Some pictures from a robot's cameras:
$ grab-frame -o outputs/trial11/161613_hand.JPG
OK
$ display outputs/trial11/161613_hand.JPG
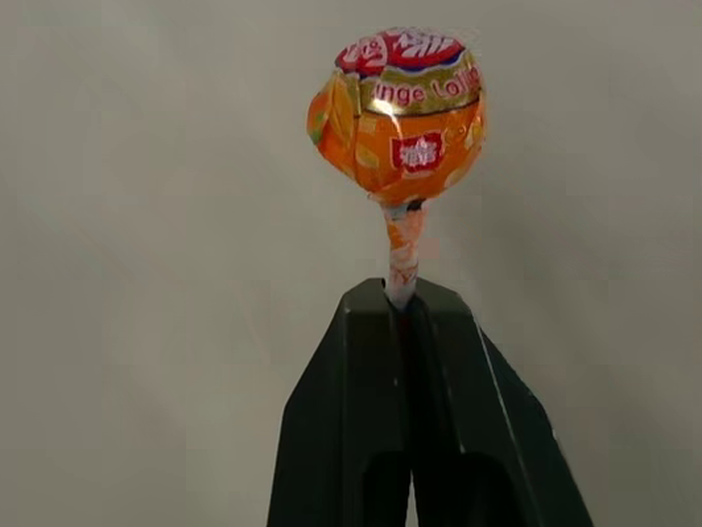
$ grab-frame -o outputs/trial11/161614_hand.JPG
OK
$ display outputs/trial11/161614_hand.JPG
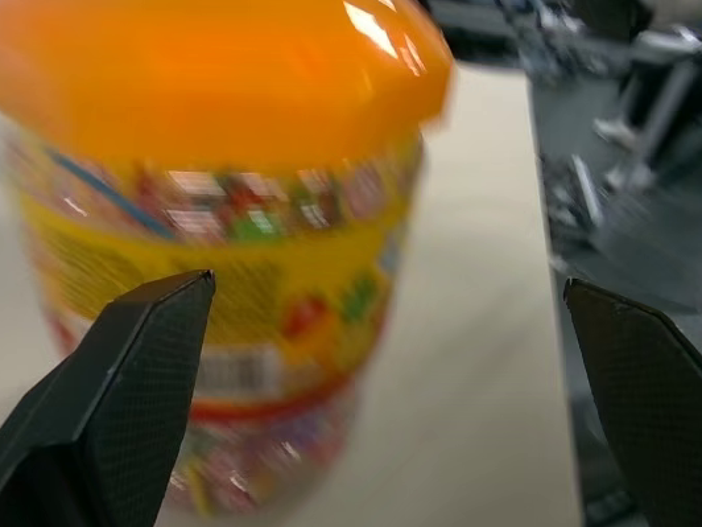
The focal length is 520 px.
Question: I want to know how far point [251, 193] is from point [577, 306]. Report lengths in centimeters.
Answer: 6.7

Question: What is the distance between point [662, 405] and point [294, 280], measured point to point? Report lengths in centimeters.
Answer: 7.6

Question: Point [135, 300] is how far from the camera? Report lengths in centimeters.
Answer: 7.8

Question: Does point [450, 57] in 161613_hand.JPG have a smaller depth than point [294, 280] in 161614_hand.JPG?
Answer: Yes.

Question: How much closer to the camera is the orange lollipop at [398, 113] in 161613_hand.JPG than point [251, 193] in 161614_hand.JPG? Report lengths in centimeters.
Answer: 2.4

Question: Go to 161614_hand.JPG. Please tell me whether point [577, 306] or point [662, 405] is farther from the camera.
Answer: point [577, 306]

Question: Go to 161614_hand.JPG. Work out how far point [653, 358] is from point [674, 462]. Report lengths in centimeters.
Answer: 1.4

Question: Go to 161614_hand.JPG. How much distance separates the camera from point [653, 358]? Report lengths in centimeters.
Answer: 7.4

